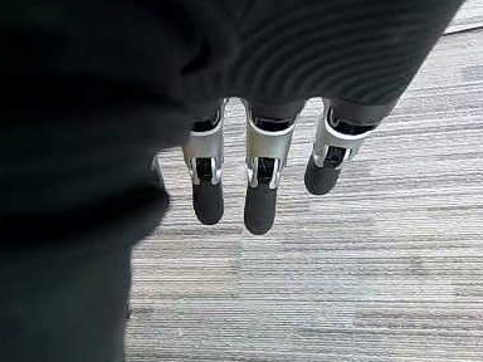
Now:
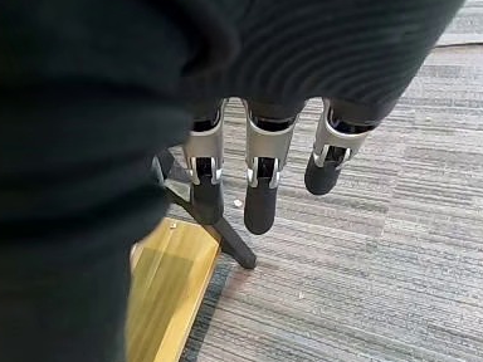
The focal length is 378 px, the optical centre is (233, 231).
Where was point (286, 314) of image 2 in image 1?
[169, 356]
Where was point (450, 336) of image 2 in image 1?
[318, 334]
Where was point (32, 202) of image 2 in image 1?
on the gripper
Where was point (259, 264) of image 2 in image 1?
[133, 311]
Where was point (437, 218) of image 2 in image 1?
[286, 226]
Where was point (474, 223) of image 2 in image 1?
[317, 224]
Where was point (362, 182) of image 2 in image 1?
hidden
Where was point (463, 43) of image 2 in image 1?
hidden
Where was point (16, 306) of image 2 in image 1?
on the gripper
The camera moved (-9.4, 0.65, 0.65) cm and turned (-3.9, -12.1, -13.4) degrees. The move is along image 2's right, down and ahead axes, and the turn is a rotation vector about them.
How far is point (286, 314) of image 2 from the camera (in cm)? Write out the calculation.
In image 1: (169, 356)
Lens distortion: small
Corrected for the turn = (169, 356) rotated by (3.9, 12.1, 13.4) degrees = (226, 318)
Disparity in x = 226 - 286 = -60 px
Pixels from centre = 226 - 233 = -7 px
Depth = (focal length × move right - pixels from centre × move ahead) / disparity = (378 × (-9.4) - (-7) × 0.65) / (-60) = (-3553.2 - (-4.55)) / (-60) = -3548.65 / (-60) = 59.1 cm
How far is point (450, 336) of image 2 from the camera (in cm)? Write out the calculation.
In image 1: (318, 334)
Lens distortion: small
Corrected for the turn = (318, 334) rotated by (3.9, 12.1, 13.4) degrees = (379, 340)
Disparity in x = 379 - 450 = -71 px
Pixels from centre = 379 - 233 = 146 px
Depth = (focal length × move right - pixels from centre × move ahead) / disparity = (378 × (-9.4) - 146 × 0.65) / (-71) = (-3553.2 - 94.9) / (-71) = -3648.1 / (-71) = 51.4 cm
